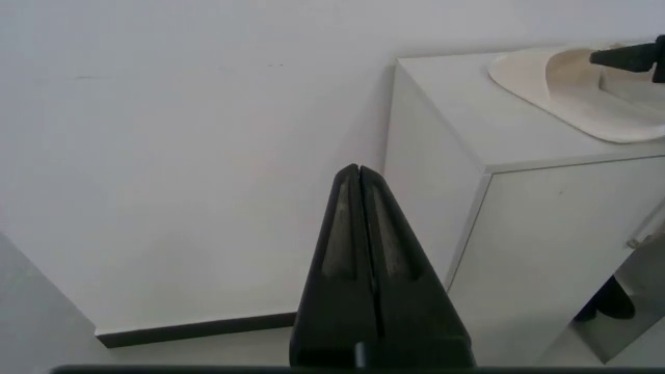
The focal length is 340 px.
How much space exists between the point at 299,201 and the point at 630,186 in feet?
1.570

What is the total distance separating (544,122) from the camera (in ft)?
1.271

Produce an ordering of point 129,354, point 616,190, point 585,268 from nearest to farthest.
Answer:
point 616,190 < point 585,268 < point 129,354

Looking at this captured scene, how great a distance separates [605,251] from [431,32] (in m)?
0.375

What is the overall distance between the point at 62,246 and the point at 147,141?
319 millimetres

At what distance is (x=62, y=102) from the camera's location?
46.5 centimetres

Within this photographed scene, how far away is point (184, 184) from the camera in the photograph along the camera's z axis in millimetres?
585

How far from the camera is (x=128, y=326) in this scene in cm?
84.8

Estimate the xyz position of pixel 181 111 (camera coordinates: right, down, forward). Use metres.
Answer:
(-0.223, -0.119, 0.499)

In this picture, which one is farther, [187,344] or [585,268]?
[187,344]

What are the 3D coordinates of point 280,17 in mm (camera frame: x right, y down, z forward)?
(-67, -225, 433)

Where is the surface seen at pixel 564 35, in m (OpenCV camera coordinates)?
(0.346, -0.233, 0.498)

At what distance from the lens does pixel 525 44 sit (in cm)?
49.9

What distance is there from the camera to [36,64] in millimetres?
432

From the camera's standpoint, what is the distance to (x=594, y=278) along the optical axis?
48.8cm

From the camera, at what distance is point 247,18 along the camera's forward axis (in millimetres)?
429

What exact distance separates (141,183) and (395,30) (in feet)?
1.549

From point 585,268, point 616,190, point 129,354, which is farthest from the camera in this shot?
point 129,354

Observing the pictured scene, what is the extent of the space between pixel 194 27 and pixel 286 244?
1.459ft

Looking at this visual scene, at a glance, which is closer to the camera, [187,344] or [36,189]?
[36,189]

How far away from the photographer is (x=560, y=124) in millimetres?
384

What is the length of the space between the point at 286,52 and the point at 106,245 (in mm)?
519

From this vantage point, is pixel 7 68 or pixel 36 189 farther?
pixel 36 189
